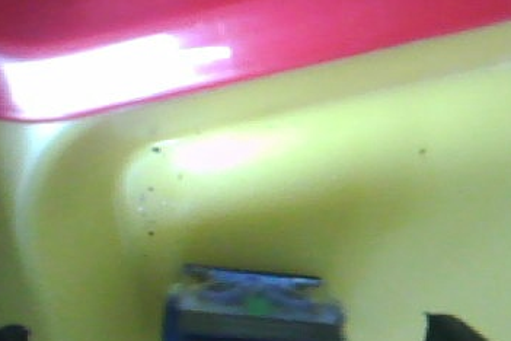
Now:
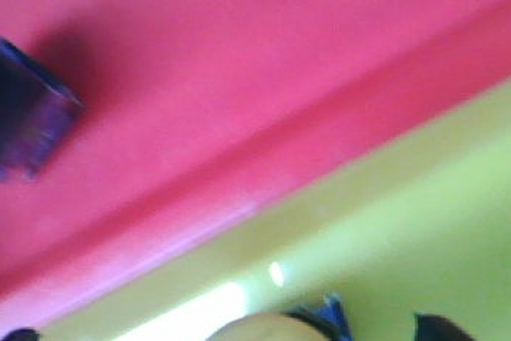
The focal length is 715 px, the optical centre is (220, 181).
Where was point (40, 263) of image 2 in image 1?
out of view
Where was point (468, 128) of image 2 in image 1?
out of view
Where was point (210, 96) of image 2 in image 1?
out of view
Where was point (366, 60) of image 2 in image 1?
out of view
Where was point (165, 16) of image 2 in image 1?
out of view
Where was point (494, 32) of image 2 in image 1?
out of view
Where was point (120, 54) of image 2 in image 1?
out of view
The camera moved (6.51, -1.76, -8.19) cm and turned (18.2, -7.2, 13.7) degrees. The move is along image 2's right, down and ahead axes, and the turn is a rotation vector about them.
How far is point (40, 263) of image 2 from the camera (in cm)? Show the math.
In image 1: out of view, so can't triangulate
Depth by eye: about 23.3 cm
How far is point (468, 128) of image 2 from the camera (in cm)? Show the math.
In image 1: out of view, so can't triangulate
Depth by eye: about 21.3 cm
